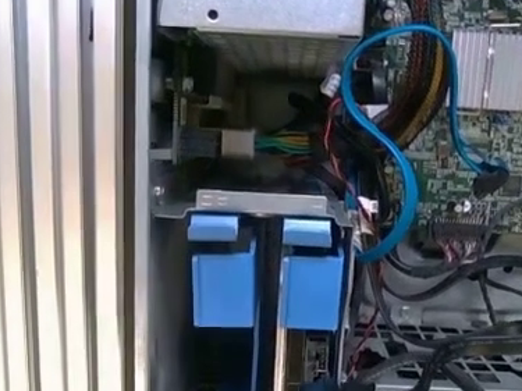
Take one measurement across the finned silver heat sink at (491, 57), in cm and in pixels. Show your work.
Physical size ≈ 4.5 cm
Endpoints: (488, 110), (493, 27)
Size in pixels = √((493 - 488)² + (110 - 27)²) = 83 px
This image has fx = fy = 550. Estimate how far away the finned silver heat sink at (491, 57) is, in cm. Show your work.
Depth = focal length · physical size / size in pixels = 550 · 4.5 / 83 = 29.8 cm
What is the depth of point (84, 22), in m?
0.326
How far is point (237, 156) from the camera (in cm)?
23.6
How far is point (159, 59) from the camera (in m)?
0.184
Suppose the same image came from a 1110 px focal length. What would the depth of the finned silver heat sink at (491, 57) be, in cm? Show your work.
Depth = focal length · physical size / size in pixels = 1110 · 4.5 / 83 = 60.2 cm
